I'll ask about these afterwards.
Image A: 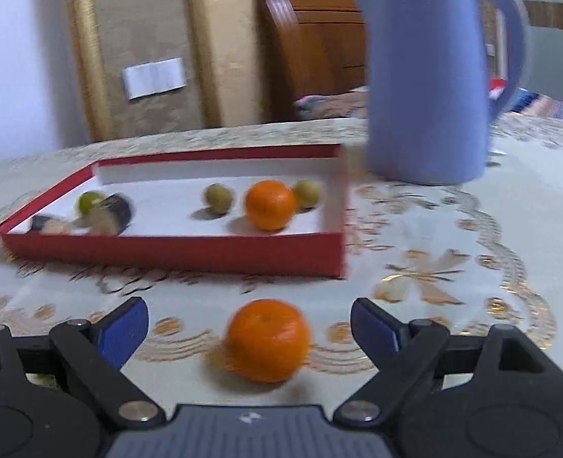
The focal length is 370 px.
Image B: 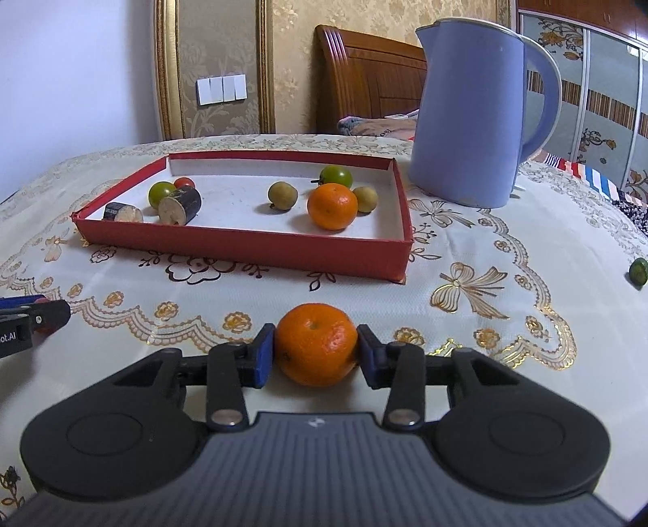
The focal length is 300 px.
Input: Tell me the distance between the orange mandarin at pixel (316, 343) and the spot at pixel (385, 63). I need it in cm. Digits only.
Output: 147.6
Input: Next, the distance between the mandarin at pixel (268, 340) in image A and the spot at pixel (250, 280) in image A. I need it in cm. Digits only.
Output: 9.2
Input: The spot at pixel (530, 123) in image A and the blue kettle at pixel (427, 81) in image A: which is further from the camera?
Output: spot at pixel (530, 123) in image A
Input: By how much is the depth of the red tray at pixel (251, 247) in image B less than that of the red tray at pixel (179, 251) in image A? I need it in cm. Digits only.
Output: 4.4
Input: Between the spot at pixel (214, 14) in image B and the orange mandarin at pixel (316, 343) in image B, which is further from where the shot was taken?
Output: spot at pixel (214, 14) in image B
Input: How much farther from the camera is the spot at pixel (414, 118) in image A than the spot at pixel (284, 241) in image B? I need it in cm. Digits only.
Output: 15.5
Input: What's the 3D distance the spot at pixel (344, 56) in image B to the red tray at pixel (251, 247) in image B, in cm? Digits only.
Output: 118.1
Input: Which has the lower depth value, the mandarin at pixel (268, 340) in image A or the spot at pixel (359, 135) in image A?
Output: mandarin at pixel (268, 340) in image A
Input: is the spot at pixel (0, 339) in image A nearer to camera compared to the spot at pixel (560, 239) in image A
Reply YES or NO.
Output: YES.
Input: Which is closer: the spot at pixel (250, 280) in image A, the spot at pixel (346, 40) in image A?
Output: spot at pixel (250, 280) in image A
